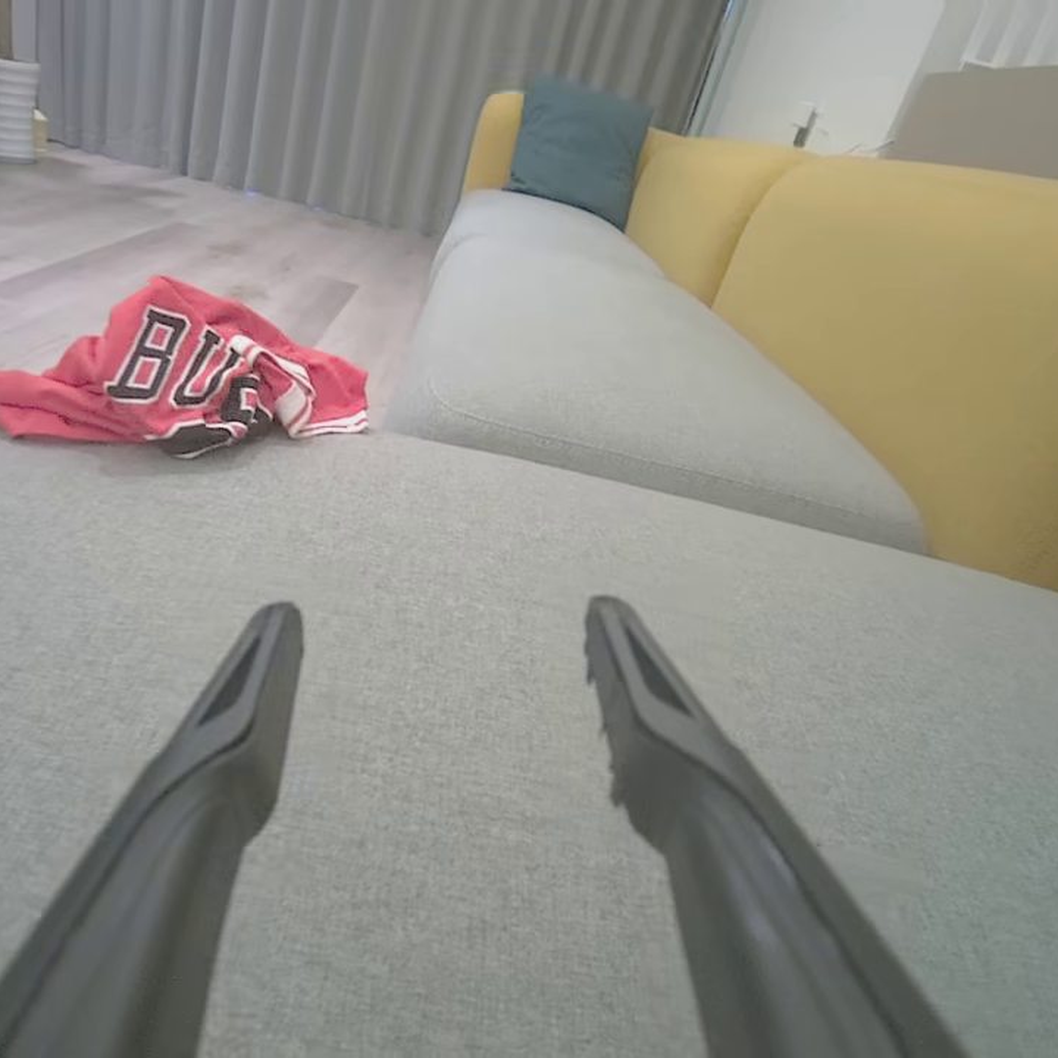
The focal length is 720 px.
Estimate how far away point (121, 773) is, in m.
0.22
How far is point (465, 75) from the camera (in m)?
3.20
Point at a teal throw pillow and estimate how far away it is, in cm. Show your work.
Position in the image: (581, 127)
Edge pixels: (519, 132), (635, 167)
Size in the image = √((635 − 519)² + (167 − 132)²) = 121 px
Physical size ≈ 42.6 cm
Distance from the camera = focal length × physical size ÷ size in the image = 720 × 42.6 ÷ 121 = 253.5 cm
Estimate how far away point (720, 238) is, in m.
1.61
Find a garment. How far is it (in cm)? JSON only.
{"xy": [188, 376], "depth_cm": 39.5}
